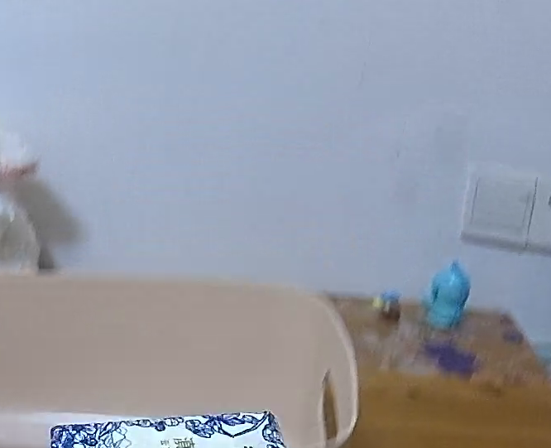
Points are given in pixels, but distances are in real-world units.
A straight line from point column 78, row 310 to point column 476, row 41 would be twenty-one inches long.
Taking depth into account, point column 283, row 211 and point column 79, row 19 are thirteen inches apart.
Along the camera's viewing axis, point column 137, row 175 is twenty-eight inches out.
The distance between the lens and point column 78, row 310 is sixteen inches.
